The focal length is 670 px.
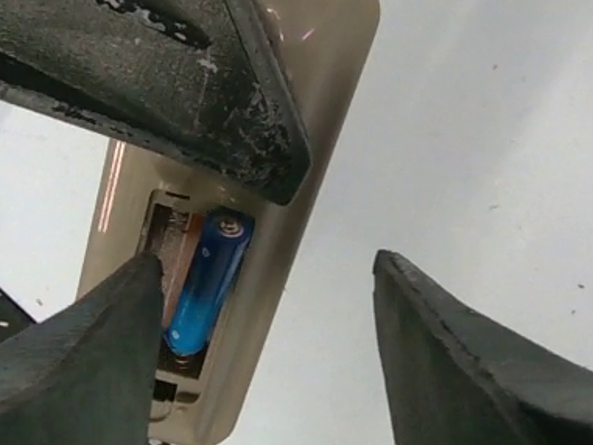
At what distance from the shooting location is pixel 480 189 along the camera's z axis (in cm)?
30.7

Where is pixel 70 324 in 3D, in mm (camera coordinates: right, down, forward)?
(-34, 15, 101)

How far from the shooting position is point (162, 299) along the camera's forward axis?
149 millimetres

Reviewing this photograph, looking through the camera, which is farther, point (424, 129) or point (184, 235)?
point (424, 129)

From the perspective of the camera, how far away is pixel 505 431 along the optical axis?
0.071 m

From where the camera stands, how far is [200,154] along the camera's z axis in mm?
133

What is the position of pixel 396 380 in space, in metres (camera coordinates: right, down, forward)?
(0.019, 0.030, 0.129)

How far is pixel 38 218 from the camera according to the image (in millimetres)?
369

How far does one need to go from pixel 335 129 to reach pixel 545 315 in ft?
0.611

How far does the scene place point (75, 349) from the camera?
0.090 metres

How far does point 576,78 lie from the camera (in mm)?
303

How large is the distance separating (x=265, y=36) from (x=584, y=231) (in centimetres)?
21.5

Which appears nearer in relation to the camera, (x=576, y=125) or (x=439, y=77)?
(x=576, y=125)

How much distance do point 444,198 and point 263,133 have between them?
19.4 cm

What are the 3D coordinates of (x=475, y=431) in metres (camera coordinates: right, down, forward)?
(0.021, 0.024, 0.080)

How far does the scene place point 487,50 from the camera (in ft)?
1.037

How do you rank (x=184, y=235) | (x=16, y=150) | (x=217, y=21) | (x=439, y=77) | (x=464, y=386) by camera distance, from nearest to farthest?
1. (x=464, y=386)
2. (x=217, y=21)
3. (x=184, y=235)
4. (x=439, y=77)
5. (x=16, y=150)

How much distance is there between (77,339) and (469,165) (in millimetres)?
246

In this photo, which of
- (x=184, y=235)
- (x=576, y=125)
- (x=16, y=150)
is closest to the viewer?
(x=184, y=235)

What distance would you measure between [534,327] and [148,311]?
0.209 metres

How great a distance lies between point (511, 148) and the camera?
0.306m

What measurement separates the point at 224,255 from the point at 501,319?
0.183 meters

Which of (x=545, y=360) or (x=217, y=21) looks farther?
(x=217, y=21)
